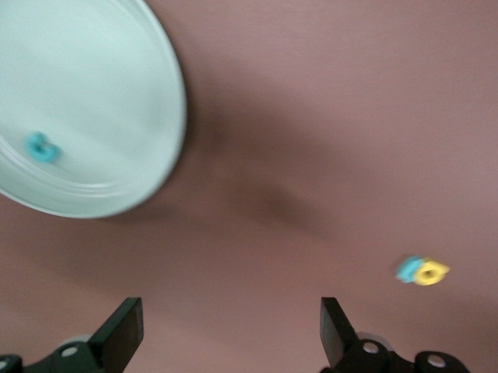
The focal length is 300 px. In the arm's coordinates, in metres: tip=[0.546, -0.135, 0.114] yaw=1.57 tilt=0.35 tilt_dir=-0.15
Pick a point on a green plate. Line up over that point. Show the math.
Green plate: pixel (117, 101)
Going straight down, the gripper lands at: (246, 202)
Error right in the picture ≈ -0.102 m
Error up in the picture ≈ 0.091 m
Picture right, in the arm's axes = (cos(yaw), sin(yaw)) = (cos(1.57), sin(1.57)) = (0.001, 1.000)
Picture up, in the arm's axes = (-sin(yaw), cos(yaw)) = (-1.000, 0.001)
Move = error right × picture right + error up × picture up = -0.102 × (0.001, 1.000) + 0.091 × (-1.000, 0.001) = (-0.091, -0.102) m
Goal = tip + move = (0.546, -0.135) + (-0.091, -0.102) = (0.455, -0.237) m
Distance to move = √((-0.091)² + (-0.102)²) = 0.137 m
Lined up before moving (within 0.02 m)? 0.137 ≥ 0.02, so no
